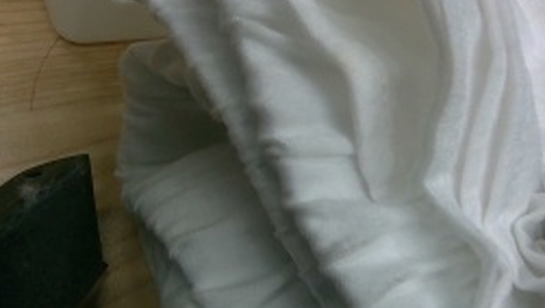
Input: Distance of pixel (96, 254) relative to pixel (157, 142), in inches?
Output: 1
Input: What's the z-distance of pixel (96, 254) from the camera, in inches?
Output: 3
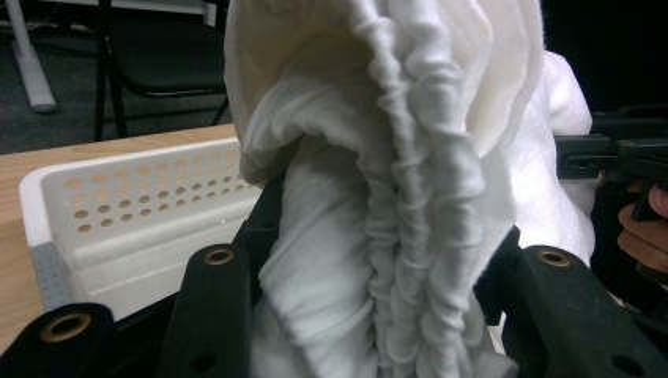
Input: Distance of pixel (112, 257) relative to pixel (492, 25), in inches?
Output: 12
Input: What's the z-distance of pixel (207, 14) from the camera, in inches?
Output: 56
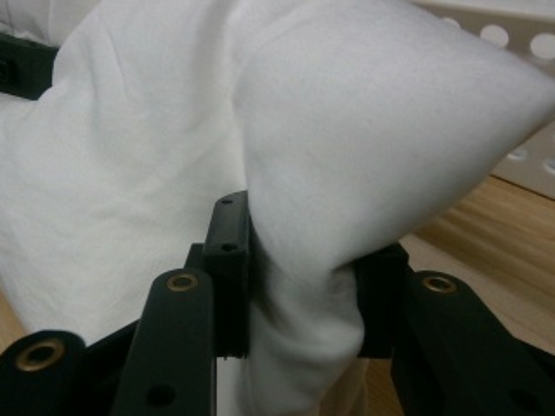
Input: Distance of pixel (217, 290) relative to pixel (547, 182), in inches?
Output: 6
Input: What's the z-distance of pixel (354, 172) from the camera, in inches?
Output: 3
